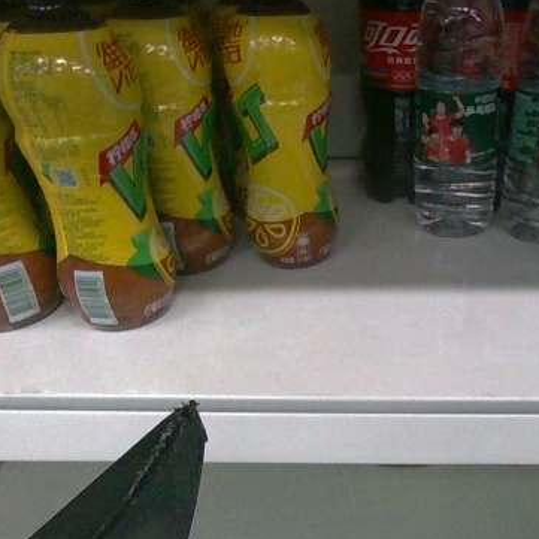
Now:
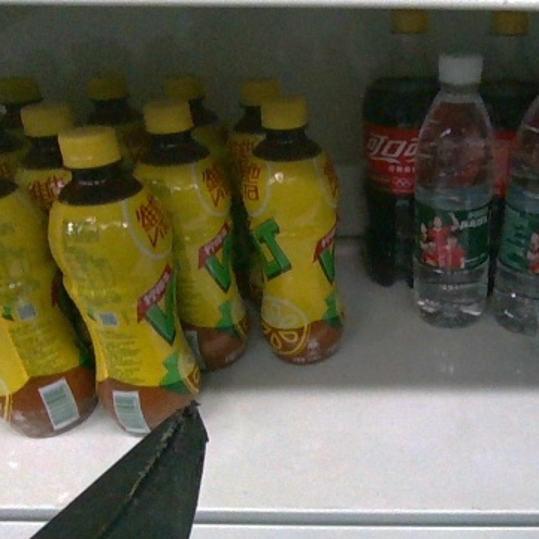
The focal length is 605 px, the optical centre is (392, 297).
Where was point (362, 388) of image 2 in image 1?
[357, 289]
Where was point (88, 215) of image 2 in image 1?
[40, 45]
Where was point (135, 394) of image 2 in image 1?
[99, 275]
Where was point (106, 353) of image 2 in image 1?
[65, 223]
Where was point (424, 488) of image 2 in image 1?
[427, 378]
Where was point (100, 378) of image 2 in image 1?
[60, 258]
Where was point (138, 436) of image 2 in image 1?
[105, 331]
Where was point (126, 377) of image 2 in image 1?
[88, 253]
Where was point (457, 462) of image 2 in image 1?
[464, 354]
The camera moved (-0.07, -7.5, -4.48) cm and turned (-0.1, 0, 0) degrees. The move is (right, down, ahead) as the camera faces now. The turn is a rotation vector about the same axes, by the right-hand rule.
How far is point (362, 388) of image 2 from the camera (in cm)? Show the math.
Match in image 1: (357, 289)
Lens distortion: small
Corrected for the turn = (357, 289) rotated by (0.1, 0, 0) degrees = (357, 288)
Parallax in y = 288 - 388 = -100 px
Pixels from centre = 288 - 297 = -9 px
Depth = (focal length * move down - pixels from centre * move ahead) / parallax = (605 * (-7.5) - (-9) * (-4.48)) / (-100) = (-4537.5 - 40.32) / (-100) = -4577.82 / (-100) = 45.8 cm
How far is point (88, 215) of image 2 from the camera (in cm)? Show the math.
Match in image 1: (40, 45)
Lens distortion: small
Corrected for the turn = (40, 45) rotated by (0.1, 0, 0) degrees = (40, 44)
Parallax in y = 44 - 215 = -171 px
Pixels from centre = 44 - 297 = -253 px
Depth = (focal length * move down - pixels from centre * move ahead) / parallax = (605 * (-7.5) - (-253) * (-4.48)) / (-171) = (-4537.5 - 1133.44) / (-171) = -5670.94 / (-171) = 33.2 cm
